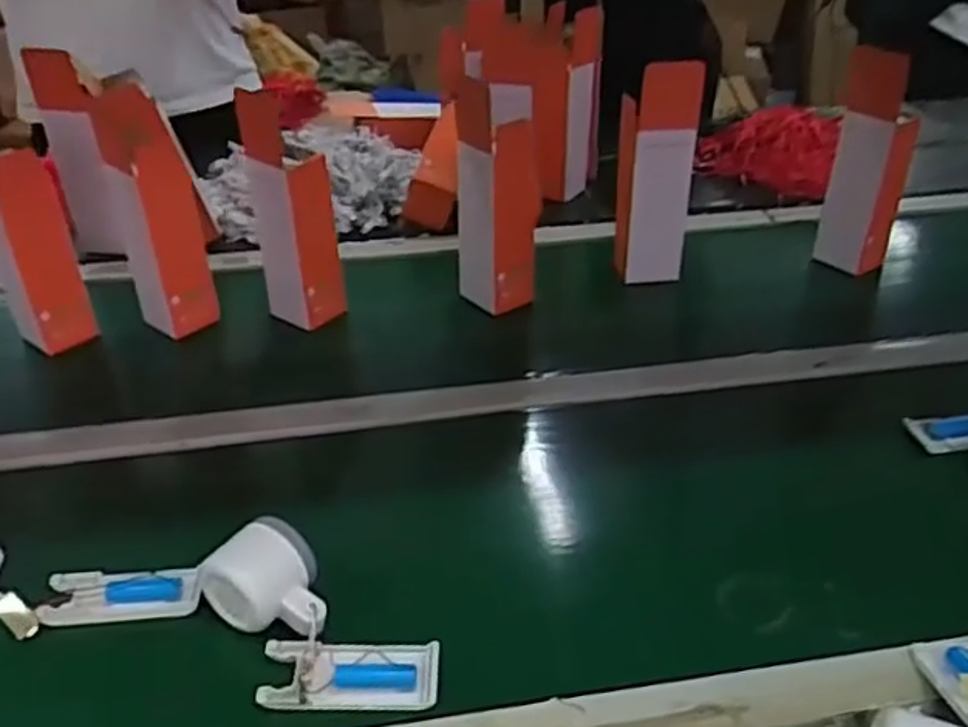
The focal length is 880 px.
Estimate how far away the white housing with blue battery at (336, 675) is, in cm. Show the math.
Endpoints: (256, 690), (438, 691)
Actual size: about 11.0 cm
Size in pixels = sqrt((438 - 256)^2 + (691 - 690)^2) = 182 px
Distance = focal length * actual size / size in pixels = 880 * 11.0 / 182 = 53.2 cm
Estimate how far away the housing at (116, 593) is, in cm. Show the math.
Endpoints: (34, 608), (200, 596)
Actual size: about 11.3 cm
Size in pixels = sqrt((200 - 34)^2 + (608 - 596)^2) = 166 px
Distance = focal length * actual size / size in pixels = 880 * 11.3 / 166 = 59.9 cm
